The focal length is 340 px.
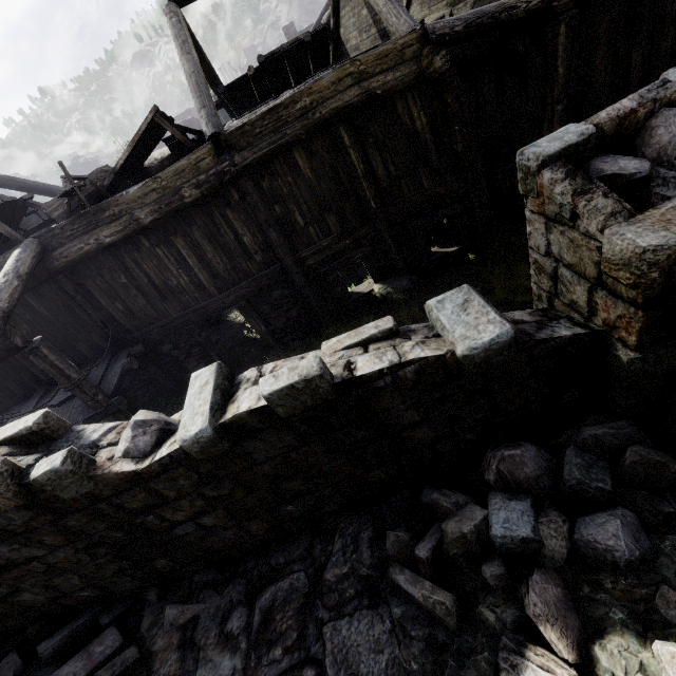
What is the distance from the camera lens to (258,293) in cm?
877

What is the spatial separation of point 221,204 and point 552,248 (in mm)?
6829

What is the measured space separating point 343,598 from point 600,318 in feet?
12.0

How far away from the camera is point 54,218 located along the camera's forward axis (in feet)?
25.5

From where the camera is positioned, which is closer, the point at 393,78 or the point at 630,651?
the point at 630,651

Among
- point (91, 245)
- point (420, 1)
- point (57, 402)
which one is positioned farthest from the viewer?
point (420, 1)

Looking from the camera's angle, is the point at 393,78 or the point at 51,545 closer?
the point at 51,545

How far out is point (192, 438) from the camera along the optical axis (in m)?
2.77

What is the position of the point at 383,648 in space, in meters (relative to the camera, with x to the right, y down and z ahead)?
(0.42, 2.83, 3.09)

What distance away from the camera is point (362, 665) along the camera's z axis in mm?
3064

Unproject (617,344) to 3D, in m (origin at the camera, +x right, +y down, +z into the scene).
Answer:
(2.32, 0.06, 2.80)

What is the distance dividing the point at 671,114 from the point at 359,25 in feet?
32.6

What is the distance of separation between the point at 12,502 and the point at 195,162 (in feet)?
21.6

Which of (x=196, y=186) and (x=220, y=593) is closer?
(x=220, y=593)

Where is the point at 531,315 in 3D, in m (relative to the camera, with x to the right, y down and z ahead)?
(1.95, -0.23, 3.39)

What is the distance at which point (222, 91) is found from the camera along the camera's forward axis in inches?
465

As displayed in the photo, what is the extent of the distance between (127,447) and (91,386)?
16.7 ft

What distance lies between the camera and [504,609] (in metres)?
2.70

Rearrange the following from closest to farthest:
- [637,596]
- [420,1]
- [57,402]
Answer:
[637,596] < [57,402] < [420,1]

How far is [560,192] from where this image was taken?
2621 millimetres

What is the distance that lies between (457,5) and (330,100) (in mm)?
6245

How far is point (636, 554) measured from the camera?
96.0 inches

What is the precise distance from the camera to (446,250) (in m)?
9.12
